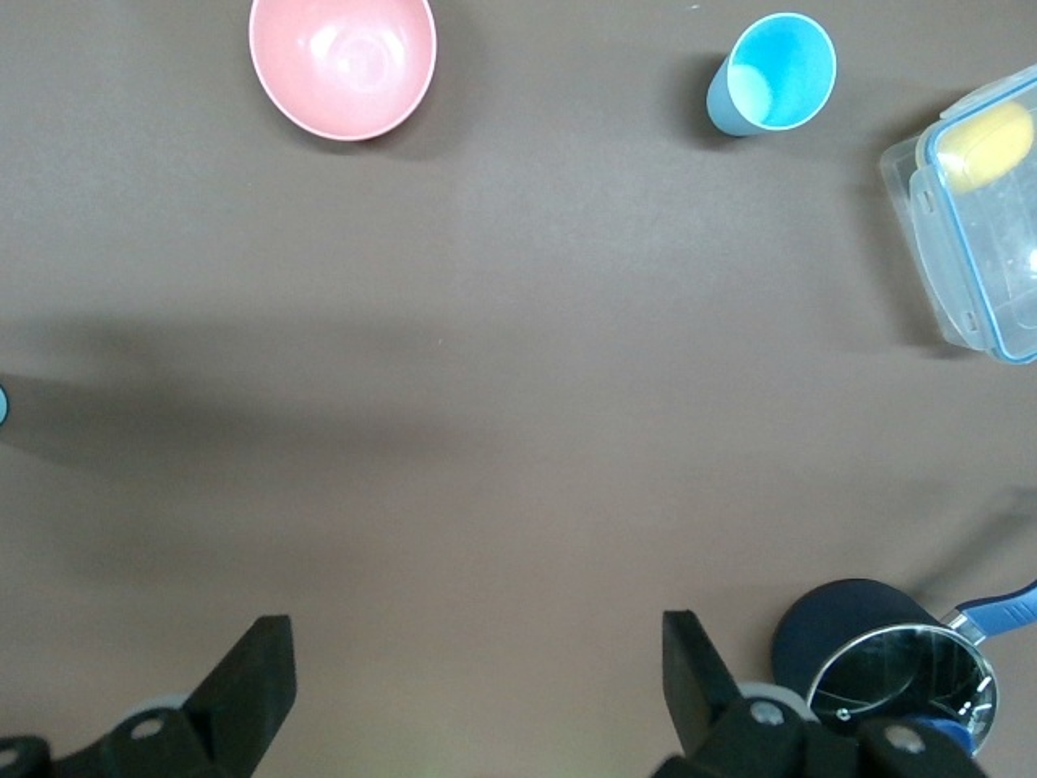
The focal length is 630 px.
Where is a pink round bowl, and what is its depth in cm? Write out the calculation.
Location: (344, 65)
Edge pixels: (256, 70), (433, 70)
Apparent size = 433 - 256 = 177 px
Actual size ≈ 13.0 cm
Distance = focal length × actual size / apparent size = 630 × 13.0 / 177 = 46.3 cm
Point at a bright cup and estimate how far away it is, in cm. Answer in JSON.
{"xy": [772, 85], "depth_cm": 49.8}
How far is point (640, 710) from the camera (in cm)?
63.7
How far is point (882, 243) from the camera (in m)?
0.54
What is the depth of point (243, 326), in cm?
54.1
